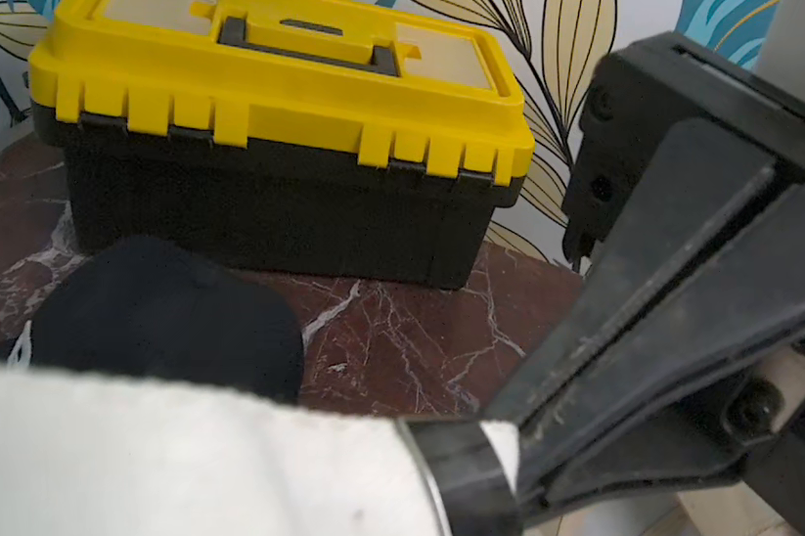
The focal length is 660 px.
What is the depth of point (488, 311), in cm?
60.5
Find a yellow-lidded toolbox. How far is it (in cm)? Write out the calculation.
Position in the image: (294, 130)
Opposite edges: (32, 95), (532, 147)
Apparent span = √((532 - 32)² + (147 - 95)²) = 503 px
Actual span ≈ 34.8 cm
Depth = focal length × actual span / apparent span = 660 × 34.8 / 503 = 45.7 cm
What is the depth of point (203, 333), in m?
0.360
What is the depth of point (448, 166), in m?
0.499
